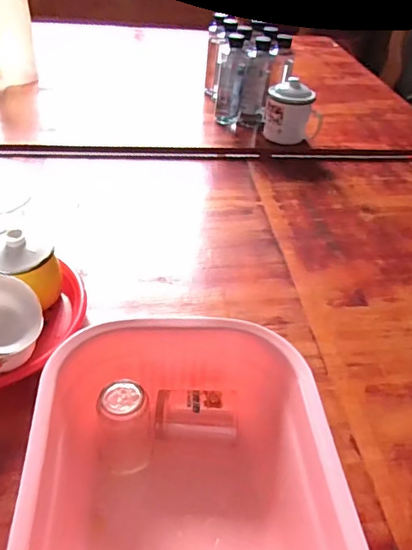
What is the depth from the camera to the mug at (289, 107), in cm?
100.6
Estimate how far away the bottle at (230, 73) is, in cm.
105.7
